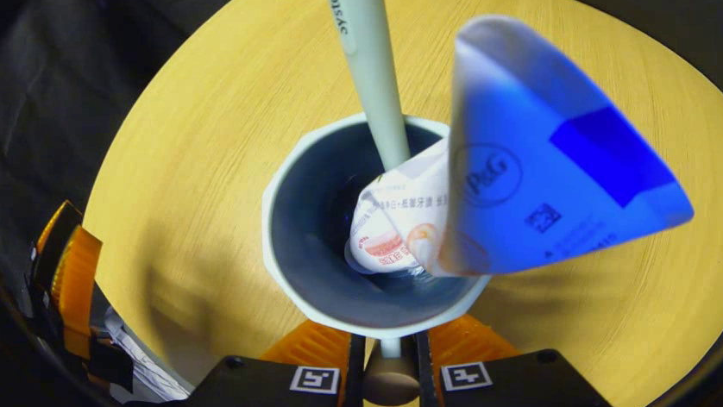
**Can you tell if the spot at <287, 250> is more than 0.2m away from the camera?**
No.

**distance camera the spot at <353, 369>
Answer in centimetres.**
7.9cm.

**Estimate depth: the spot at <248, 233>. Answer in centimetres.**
20.4cm.

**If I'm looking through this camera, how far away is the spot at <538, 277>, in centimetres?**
15.1cm.

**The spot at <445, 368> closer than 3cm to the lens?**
No.

